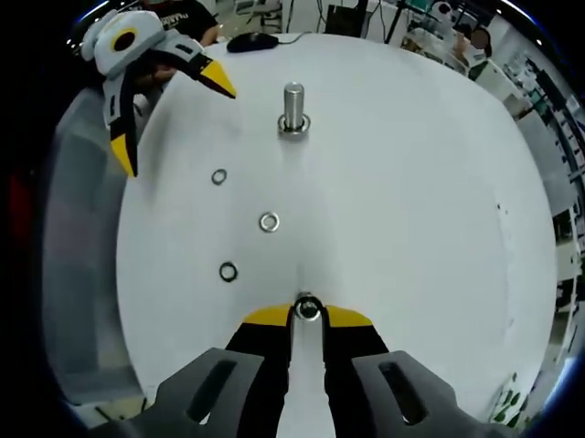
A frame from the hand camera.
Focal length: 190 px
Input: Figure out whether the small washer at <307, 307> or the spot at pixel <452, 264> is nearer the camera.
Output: small washer at <307, 307>
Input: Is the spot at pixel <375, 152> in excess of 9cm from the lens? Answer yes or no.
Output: Yes
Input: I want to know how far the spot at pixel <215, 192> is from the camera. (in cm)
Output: 18.6
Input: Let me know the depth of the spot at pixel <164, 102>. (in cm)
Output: 22.9
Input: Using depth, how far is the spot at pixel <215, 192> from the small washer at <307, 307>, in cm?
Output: 14.4
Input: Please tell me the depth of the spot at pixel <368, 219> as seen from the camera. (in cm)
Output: 18.3
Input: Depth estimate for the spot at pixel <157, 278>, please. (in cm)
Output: 16.0
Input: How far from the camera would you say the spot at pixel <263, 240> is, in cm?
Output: 17.5
